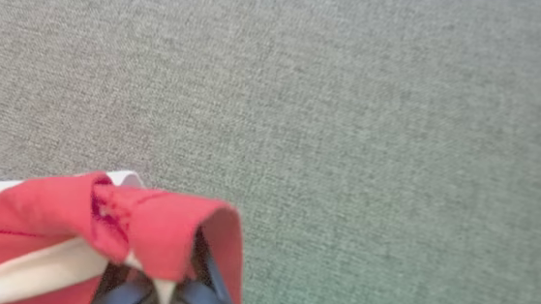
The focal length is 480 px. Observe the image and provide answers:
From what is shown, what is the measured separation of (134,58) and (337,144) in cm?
8.6

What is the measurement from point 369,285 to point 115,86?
117 mm

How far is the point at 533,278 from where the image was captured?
0.174 meters

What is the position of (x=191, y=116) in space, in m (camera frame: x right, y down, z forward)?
(-0.030, -0.014, 0.184)

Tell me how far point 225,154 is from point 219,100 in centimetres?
2.2

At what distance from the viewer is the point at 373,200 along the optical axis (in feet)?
0.585

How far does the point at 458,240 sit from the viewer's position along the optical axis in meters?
0.176

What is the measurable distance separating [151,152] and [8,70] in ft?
0.244

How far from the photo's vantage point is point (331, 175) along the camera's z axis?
18.0 centimetres

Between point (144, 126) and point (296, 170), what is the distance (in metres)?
0.059

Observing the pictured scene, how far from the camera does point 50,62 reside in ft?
0.613

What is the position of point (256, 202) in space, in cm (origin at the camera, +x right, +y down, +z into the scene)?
(-0.5, 1.8, 17.5)

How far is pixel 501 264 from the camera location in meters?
0.174

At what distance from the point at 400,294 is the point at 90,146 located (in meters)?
0.119

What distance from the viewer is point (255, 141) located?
183mm

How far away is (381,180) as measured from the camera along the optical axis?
0.590 ft

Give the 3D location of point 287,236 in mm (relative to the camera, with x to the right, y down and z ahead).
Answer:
(6, 29, 173)

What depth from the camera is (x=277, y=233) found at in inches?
6.81
